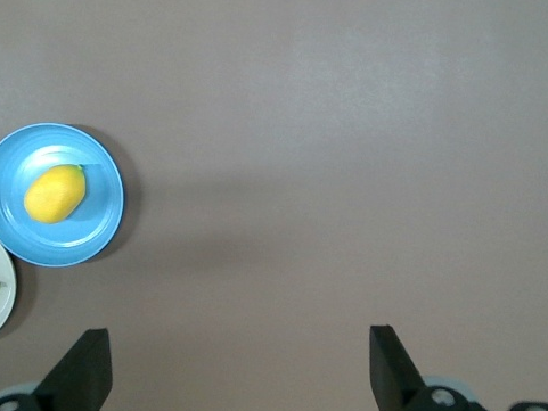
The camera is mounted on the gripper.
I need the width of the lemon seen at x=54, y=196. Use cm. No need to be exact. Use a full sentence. The real-world width of the lemon seen at x=54, y=196 is close to 6 cm.
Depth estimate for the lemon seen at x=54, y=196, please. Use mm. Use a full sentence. Looking through the camera, the lemon seen at x=54, y=196 is about 556 mm away.
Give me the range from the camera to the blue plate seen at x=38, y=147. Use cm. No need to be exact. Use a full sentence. The camera is separated from the blue plate seen at x=38, y=147 by 61 cm.
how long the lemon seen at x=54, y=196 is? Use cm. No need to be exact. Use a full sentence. The span of the lemon seen at x=54, y=196 along its longest direction is 9 cm.
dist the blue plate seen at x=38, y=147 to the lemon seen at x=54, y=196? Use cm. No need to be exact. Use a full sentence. The distance from the blue plate seen at x=38, y=147 to the lemon seen at x=54, y=196 is 9 cm.
